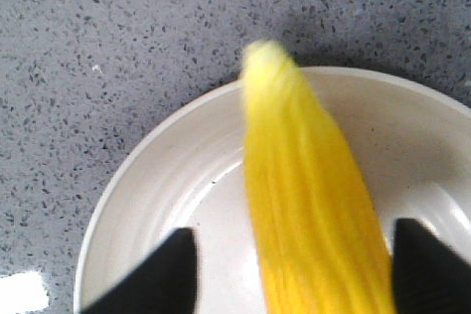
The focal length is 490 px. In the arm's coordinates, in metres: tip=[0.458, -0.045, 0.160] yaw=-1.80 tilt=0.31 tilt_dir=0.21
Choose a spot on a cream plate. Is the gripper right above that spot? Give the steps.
Cream plate: at (438, 165)
Where the gripper would land: (306, 220)
Error right in the image ~ 0.047 m
Error up in the image ~ 0.011 m
Image right, in the arm's axes = (cos(yaw), sin(yaw)) = (cos(-1.80), sin(-1.80)) = (-0.227, -0.974)
Image up, in the arm's axes = (-sin(yaw), cos(yaw)) = (0.974, -0.227)
Move = error right * image right + error up * image up = 0.047 * (-0.227, -0.974) + 0.011 * (0.974, -0.227) = (0.000, -0.048) m
Target = tip + move = (0.458, -0.045) + (0.000, -0.048) = (0.458, -0.093) m
Distance to move = sqrt(0.000**2 + (-0.048)**2) = 0.048 m
Lined up (within 0.02 m)? 0.048 >= 0.02, so no
